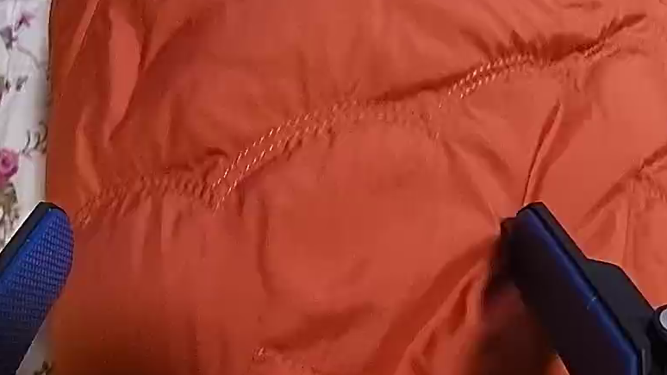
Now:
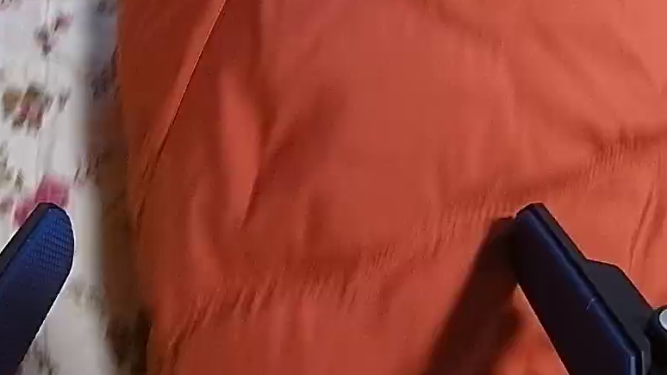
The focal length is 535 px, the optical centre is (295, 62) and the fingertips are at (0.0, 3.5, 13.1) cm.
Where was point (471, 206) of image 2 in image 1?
[333, 107]
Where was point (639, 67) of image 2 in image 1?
out of view
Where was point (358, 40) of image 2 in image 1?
out of view
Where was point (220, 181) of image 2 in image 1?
[102, 100]
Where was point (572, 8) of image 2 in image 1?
out of view
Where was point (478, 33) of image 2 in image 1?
out of view
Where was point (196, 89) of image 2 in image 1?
[94, 27]
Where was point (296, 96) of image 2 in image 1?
[170, 16]
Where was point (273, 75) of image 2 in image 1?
[152, 0]
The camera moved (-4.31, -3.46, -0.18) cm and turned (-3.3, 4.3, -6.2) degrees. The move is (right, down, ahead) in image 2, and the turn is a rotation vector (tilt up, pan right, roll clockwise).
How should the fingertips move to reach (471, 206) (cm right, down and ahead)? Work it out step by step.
Match in image 1: (333, 107)
Lens distortion: noticeable, but triangulation still works here
Corrected for the turn = (333, 107) rotated by (3.3, -4.3, 6.2) degrees = (289, 78)
Parallax in x = 289 - 471 = -182 px
Pixels from centre = 289 - 295 = -6 px
Depth = (focal length * move right - pixels from centre * move ahead) / parallax = (535 * (-4.31) - (-6) * (-0.18)) / (-182) = (-2305.85 - 1.08) / (-182) = -2306.93 / (-182) = 12.7 cm
Right of the camera: about 4.5 cm
Down from the camera: about 3.7 cm
From the fingertips = (right, down, depth) - fingertips = (4.5, 3.7, 12.7) - (0.0, 3.5, 13.1) = (4.5, 0.2, -0.4) cm
Between the fingers? maybe
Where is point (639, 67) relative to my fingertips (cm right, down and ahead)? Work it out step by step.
Match in image 1: out of view, so can't triangulate
Depth: about 13.8 cm
Right of the camera: about 10.5 cm
Down from the camera: about 0.1 cm
From the fingertips = (right, down, depth) - fingertips = (10.5, 0.1, 13.8) - (0.0, 3.5, 13.1) = (10.5, -3.4, 0.7) cm
Between the fingers? no
